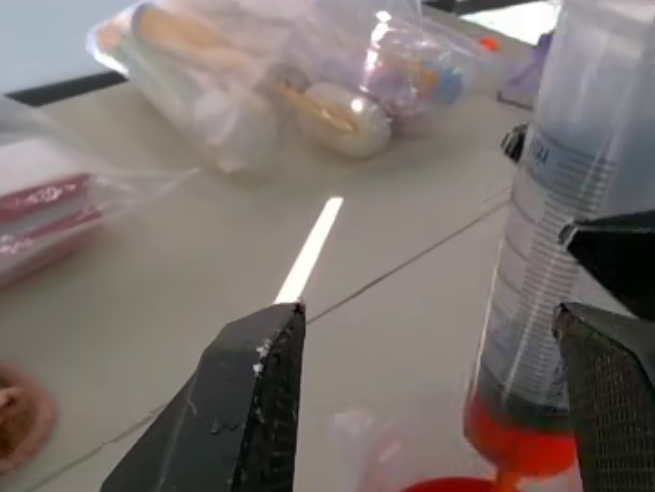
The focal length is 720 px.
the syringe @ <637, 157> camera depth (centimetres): 15.4
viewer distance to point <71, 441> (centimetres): 37.4
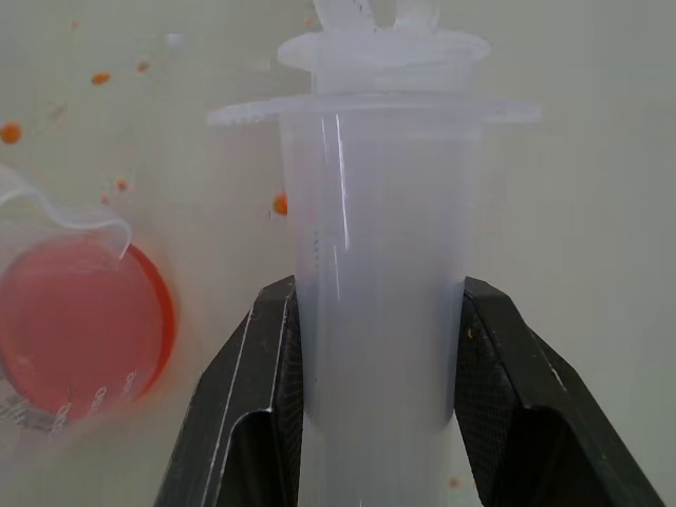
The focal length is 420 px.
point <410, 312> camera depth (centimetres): 7.5
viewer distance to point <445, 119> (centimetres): 7.1
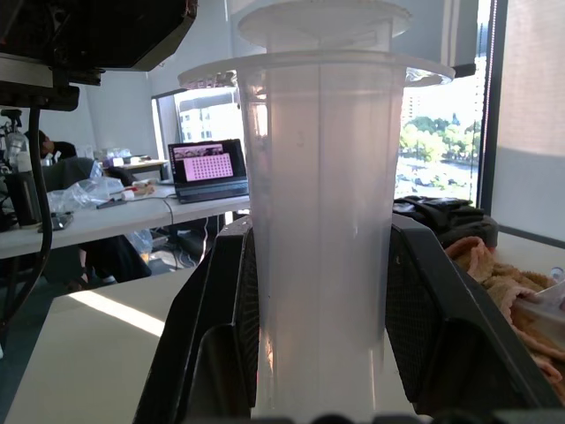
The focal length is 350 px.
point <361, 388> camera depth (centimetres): 9.0
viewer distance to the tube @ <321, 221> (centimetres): 7.5
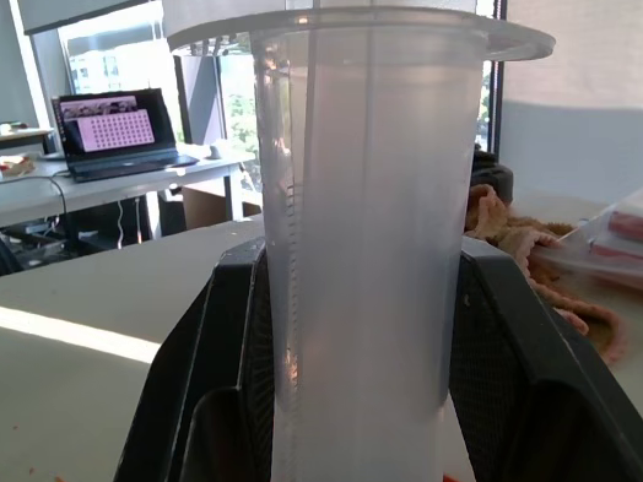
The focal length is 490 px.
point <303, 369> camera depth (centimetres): 8.0
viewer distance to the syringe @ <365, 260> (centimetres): 7.3
